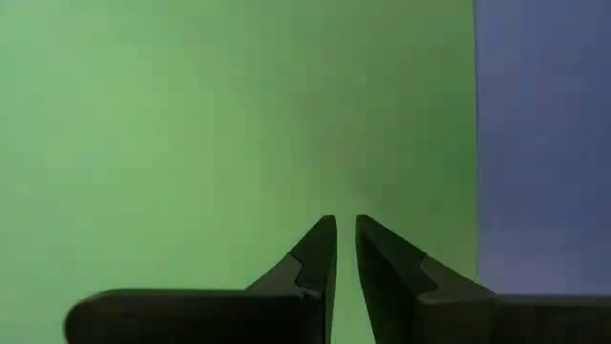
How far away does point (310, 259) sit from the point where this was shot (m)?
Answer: Its depth is about 0.069 m.
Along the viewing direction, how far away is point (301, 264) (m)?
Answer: About 0.067 m.
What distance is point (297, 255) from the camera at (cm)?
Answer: 7.1 cm.
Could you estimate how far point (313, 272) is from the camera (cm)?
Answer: Estimated at 6.4 cm.
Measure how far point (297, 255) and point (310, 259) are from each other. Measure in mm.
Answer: About 4 mm, straight-line.
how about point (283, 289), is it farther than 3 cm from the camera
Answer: yes
